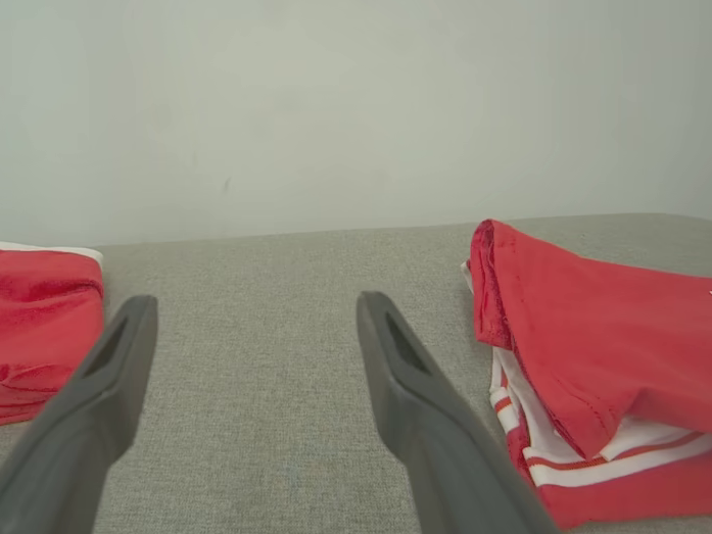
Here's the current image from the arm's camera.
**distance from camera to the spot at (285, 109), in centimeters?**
55.9 cm

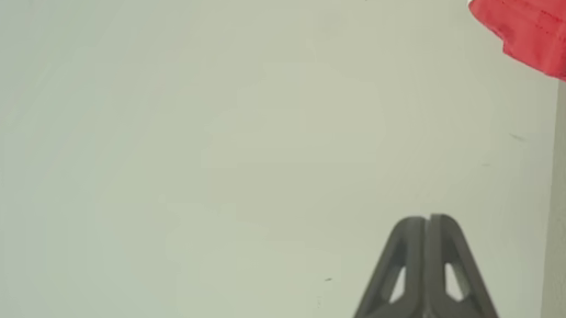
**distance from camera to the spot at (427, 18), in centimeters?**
56.8 cm

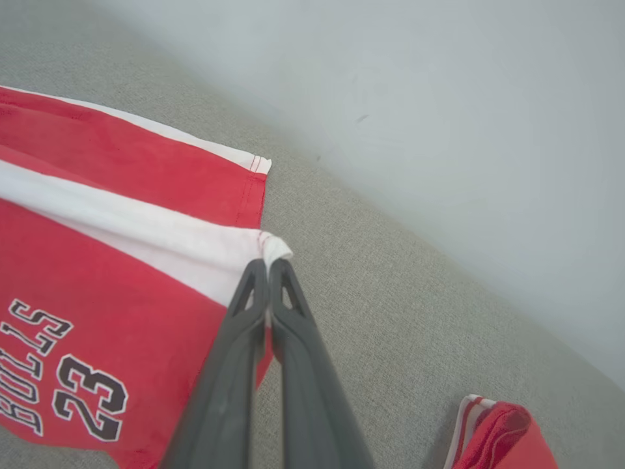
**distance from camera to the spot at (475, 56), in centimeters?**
35.1 cm

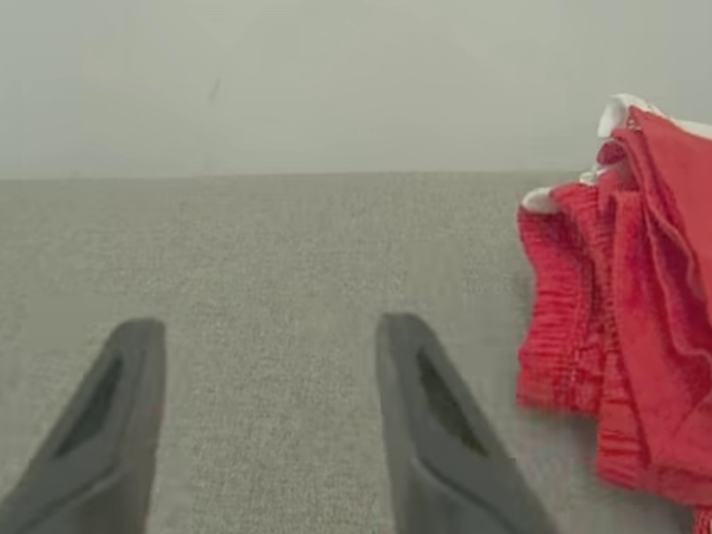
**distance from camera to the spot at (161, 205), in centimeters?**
41.9 cm

